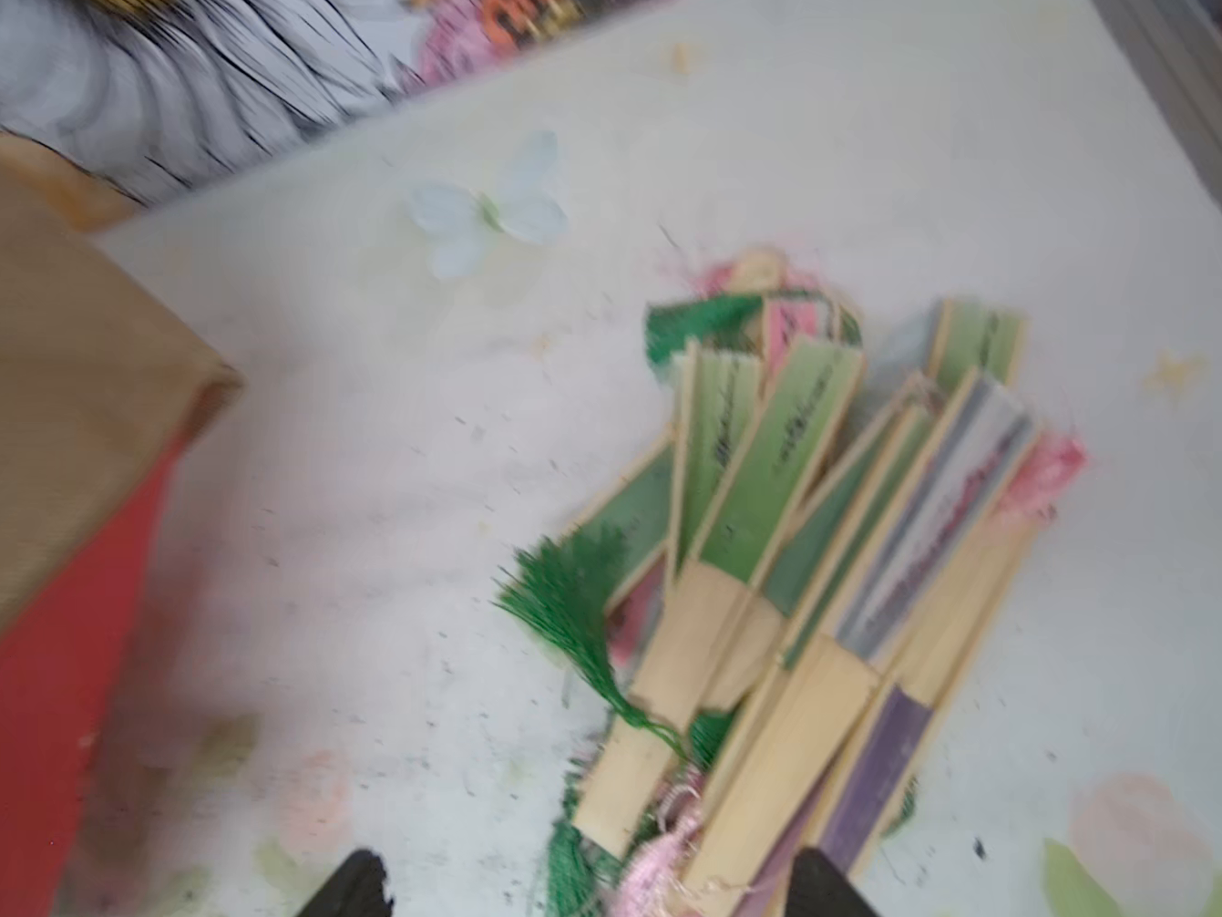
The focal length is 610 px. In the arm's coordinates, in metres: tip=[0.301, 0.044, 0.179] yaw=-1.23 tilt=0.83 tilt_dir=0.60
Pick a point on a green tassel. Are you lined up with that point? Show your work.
Green tassel: at (560, 587)
Going straight down, the gripper lands at: (698, 800)
Error right in the picture ≈ -0.056 m
Error up in the picture ≈ 0.079 m
Picture right, in the arm's axes = (cos(yaw), sin(yaw)) = (cos(-1.23), sin(-1.23)) = (0.334, -0.942)
Picture up, in the arm's axes = (-sin(yaw), cos(yaw)) = (0.942, 0.334)
Move = error right × picture right + error up × picture up = -0.056 × (0.334, -0.942) + 0.079 × (0.942, 0.334) = (0.056, 0.079) m
New position = tip + move = (0.301, 0.044) + (0.056, 0.079) = (0.357, 0.123) m
Length of the move = √(0.056² + 0.079²) = 0.097 m
Lined up (within 0.02 m)? 0.097 ≥ 0.02, so no
